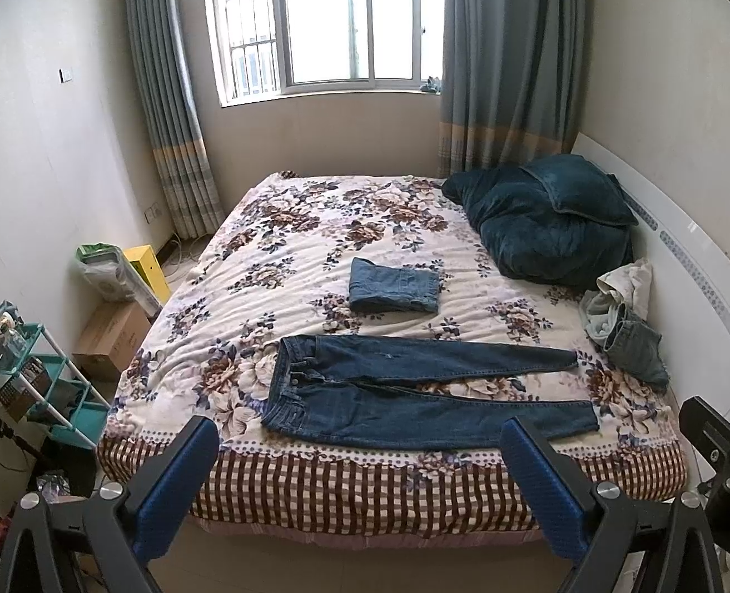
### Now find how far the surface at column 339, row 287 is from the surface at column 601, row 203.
The real-world distance between the surface at column 601, row 203 and the surface at column 339, row 287 is approximately 1.07 m.

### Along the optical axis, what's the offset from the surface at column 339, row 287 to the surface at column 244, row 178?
The difference in camera distance, the surface at column 244, row 178 minus the surface at column 339, row 287, is 0.98 m.

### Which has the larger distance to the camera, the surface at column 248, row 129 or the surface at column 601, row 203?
Given the surface at column 248, row 129 and the surface at column 601, row 203, the farther one from the lens is the surface at column 248, row 129.

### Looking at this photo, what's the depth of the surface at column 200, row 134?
In this image, the depth of the surface at column 200, row 134 is roughly 1.82 m.

